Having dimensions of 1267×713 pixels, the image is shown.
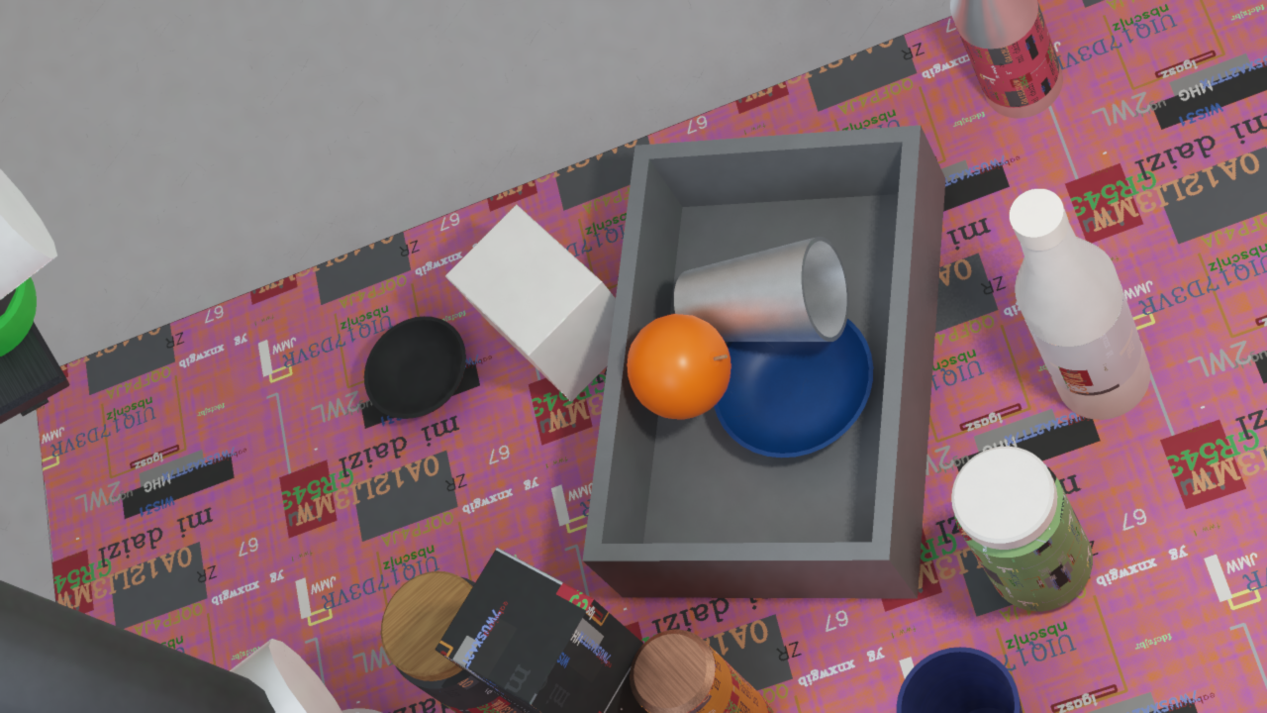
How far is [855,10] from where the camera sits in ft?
8.97

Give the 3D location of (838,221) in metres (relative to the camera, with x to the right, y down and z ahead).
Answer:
(0.141, -0.093, 1.578)

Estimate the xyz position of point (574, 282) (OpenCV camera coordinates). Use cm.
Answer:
(-3.9, -4.9, 153.7)

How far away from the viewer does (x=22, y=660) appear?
42.18 inches

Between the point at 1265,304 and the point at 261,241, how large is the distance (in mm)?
1691

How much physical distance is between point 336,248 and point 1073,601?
5.249 feet

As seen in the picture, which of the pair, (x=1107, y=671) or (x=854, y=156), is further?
(x=854, y=156)

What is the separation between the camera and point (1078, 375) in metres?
1.40

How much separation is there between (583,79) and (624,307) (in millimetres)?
1343

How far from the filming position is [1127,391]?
4.697ft

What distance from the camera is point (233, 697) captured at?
4.235ft

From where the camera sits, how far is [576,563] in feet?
5.06

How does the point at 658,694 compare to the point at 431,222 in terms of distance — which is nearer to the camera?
the point at 658,694

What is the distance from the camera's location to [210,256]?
9.564 ft

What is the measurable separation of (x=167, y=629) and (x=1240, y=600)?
0.74 m

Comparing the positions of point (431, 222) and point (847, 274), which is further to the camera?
point (431, 222)

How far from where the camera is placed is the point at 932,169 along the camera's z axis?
1.53m

